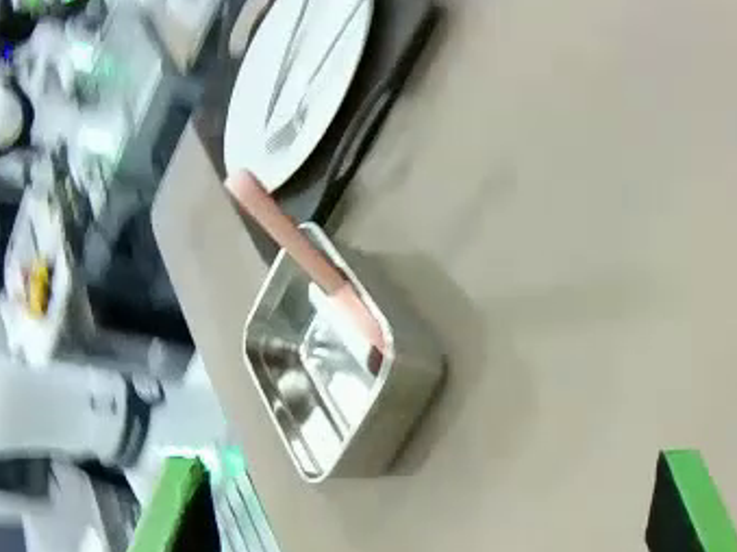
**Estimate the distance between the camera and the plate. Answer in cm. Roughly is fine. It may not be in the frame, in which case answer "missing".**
The camera is 78 centimetres from the plate.

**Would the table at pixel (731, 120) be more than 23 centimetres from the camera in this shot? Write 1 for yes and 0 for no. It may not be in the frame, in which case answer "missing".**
1

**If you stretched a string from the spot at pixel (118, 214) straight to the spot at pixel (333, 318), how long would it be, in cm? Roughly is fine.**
Roughly 165 centimetres in a straight line.

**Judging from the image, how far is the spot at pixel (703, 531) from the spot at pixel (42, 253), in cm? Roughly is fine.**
That's roughly 260 centimetres.

